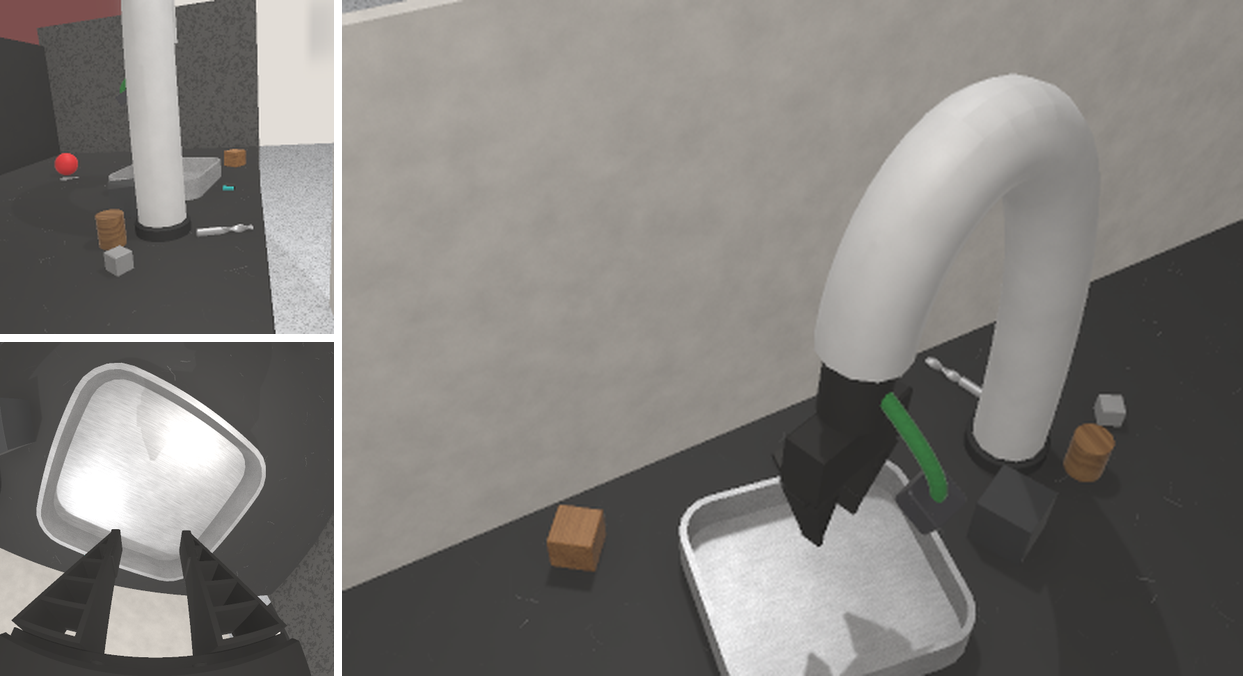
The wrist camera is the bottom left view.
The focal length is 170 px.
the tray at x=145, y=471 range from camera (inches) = 7.9
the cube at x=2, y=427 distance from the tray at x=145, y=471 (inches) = 6.8
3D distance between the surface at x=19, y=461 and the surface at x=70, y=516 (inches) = 4.4
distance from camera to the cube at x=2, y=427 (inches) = 3.7
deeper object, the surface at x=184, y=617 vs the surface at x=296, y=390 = surface at x=184, y=617
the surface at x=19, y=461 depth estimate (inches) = 6.4
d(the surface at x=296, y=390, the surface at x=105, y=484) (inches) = 12.8
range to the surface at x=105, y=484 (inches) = 7.8
